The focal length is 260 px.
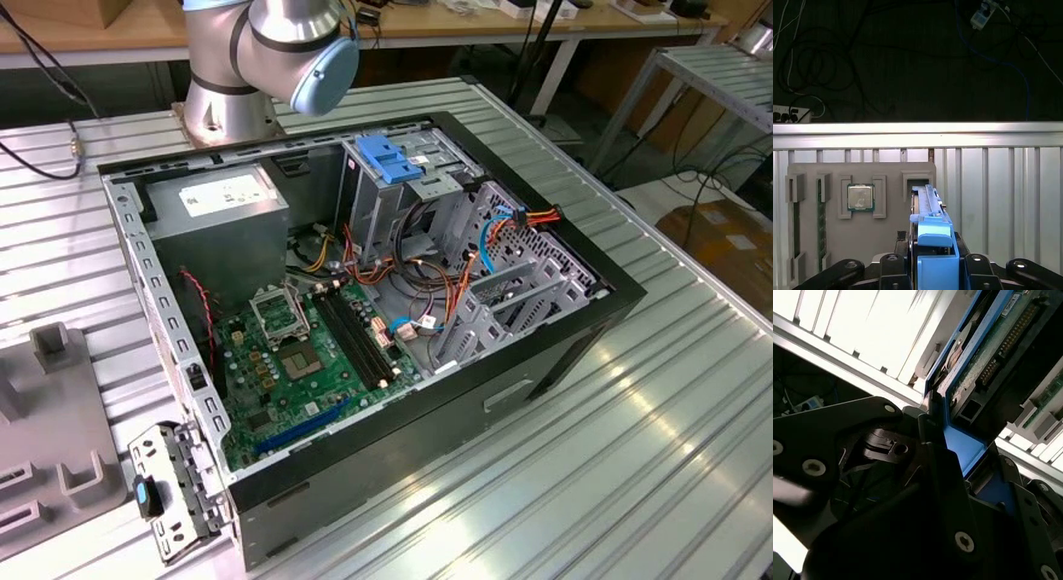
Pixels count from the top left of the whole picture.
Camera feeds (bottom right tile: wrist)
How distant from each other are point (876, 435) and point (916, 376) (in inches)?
9.70

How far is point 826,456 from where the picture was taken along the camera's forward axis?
7.4 centimetres

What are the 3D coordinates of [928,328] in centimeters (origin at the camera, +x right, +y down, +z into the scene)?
(1.3, -12.7, 30.6)

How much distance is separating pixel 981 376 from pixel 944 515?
0.079m

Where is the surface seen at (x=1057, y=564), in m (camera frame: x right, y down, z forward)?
(0.041, 0.038, 0.073)

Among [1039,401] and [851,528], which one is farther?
[1039,401]

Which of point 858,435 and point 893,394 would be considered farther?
point 893,394

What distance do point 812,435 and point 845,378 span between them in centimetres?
28.5

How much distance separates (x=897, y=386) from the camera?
0.345 metres

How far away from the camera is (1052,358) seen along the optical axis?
11.2 cm

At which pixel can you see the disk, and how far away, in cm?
(1009, 348), 11.7 cm

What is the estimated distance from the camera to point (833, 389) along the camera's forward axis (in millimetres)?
1247

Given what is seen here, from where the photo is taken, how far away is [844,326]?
315 millimetres

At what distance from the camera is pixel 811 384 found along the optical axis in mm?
1242

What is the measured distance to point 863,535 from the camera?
6.5 centimetres

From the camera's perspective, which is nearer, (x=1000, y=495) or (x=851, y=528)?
(x=851, y=528)

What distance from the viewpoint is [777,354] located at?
118.6 centimetres

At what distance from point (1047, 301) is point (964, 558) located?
10.6cm
